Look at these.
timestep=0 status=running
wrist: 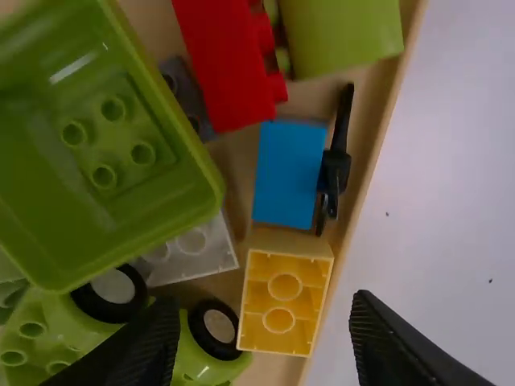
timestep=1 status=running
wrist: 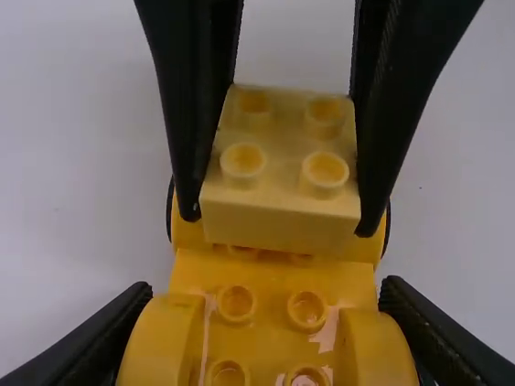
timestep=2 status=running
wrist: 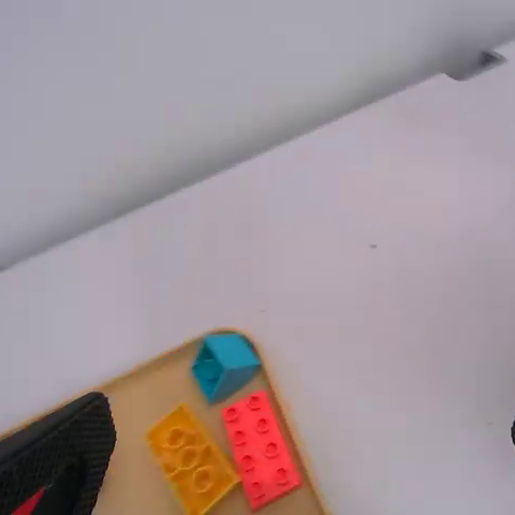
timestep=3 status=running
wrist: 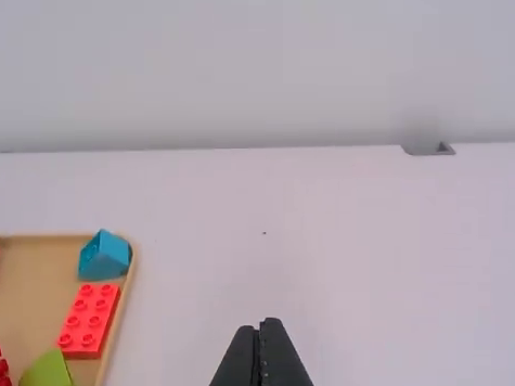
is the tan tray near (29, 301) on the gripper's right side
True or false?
False
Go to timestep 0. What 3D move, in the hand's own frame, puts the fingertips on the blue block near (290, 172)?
Right by 0.3 inches / up by 1.4 inches / forward by 0.8 inches
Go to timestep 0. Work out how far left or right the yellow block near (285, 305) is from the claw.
Right by 0.3 inches
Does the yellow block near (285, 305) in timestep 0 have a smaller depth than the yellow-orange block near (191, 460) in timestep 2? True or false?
True
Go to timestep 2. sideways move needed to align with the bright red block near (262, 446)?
Left by 1.2 inches
